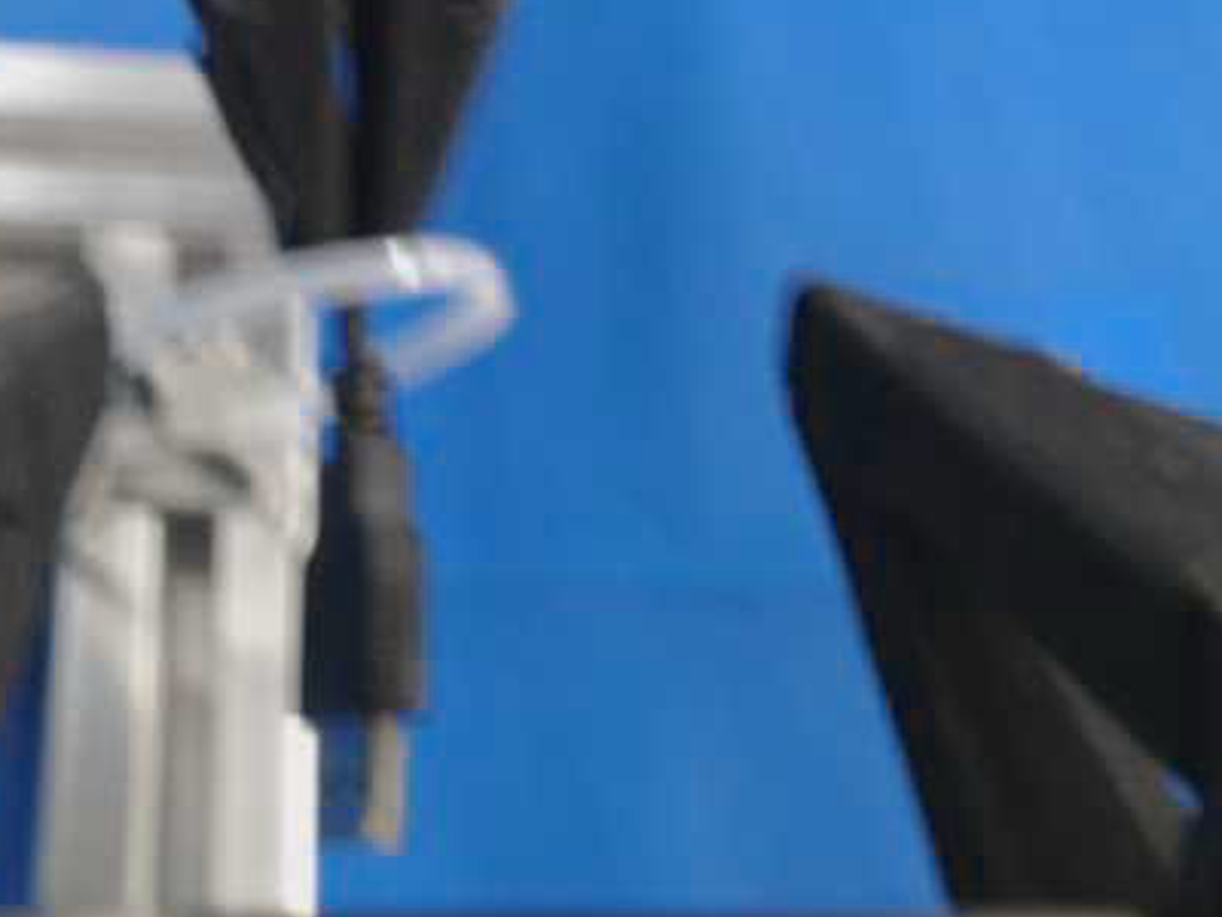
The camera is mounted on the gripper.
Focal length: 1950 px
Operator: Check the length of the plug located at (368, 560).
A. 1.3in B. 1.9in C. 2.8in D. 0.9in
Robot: B
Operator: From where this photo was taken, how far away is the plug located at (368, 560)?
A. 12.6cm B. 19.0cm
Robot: B
